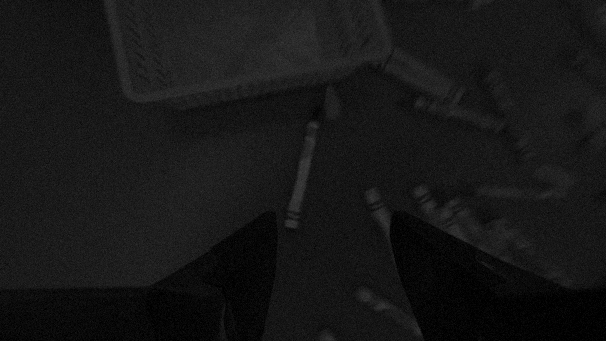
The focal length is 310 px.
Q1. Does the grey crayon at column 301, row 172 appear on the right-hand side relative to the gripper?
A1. No.

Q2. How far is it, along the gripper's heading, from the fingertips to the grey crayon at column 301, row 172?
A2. Roughly 11 cm.

